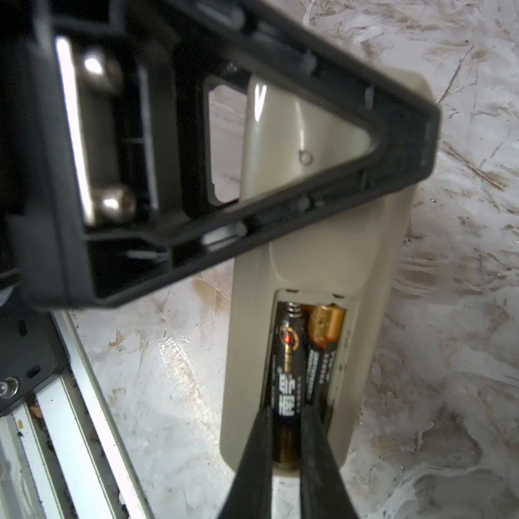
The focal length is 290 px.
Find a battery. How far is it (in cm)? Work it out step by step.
Pixel: (326, 319)
Opposite edges: (311, 403), (328, 305)
Size in pixels = sqrt((328 - 311)^2 + (403 - 305)^2) = 99 px
True size: about 3.1 cm
Distance = focal length * true size / size in pixels = 290 * 3.1 / 99 = 9.1 cm
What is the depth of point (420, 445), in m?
0.186
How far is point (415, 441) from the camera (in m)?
0.187
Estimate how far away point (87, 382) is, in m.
0.215
